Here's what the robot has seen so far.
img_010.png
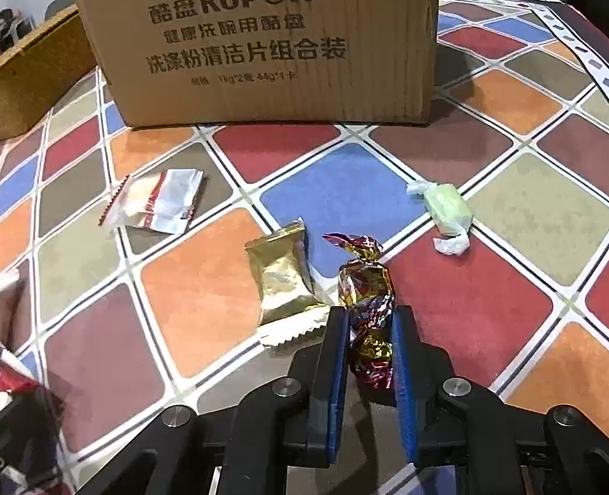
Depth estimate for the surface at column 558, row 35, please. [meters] That's 0.281 meters.
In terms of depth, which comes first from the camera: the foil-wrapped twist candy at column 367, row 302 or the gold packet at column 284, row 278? That's the foil-wrapped twist candy.
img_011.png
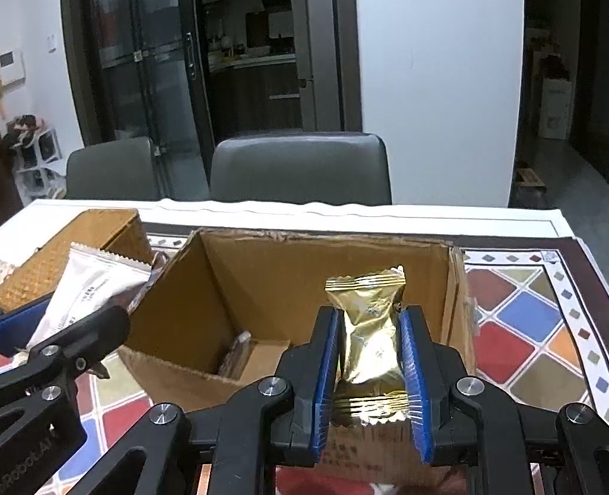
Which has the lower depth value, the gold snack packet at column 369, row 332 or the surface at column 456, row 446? The surface at column 456, row 446 is closest.
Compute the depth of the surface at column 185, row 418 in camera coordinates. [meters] The camera is 0.071 meters from the surface at column 185, row 418.
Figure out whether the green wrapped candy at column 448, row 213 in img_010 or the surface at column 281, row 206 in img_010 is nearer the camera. I'd say the green wrapped candy at column 448, row 213 in img_010.
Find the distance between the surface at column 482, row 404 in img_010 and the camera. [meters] Roughly 0.065 meters from the viewpoint.
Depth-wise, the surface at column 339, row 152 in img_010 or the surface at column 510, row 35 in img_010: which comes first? the surface at column 339, row 152 in img_010
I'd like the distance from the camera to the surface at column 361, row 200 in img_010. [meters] About 0.179 meters from the camera.
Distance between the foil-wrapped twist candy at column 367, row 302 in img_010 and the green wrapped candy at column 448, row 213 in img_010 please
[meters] About 0.067 meters apart.
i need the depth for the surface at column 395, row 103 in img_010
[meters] That's 0.195 meters.
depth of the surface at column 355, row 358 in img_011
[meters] It's roughly 0.109 meters from the lens.
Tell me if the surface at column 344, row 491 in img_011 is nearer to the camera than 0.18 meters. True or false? False
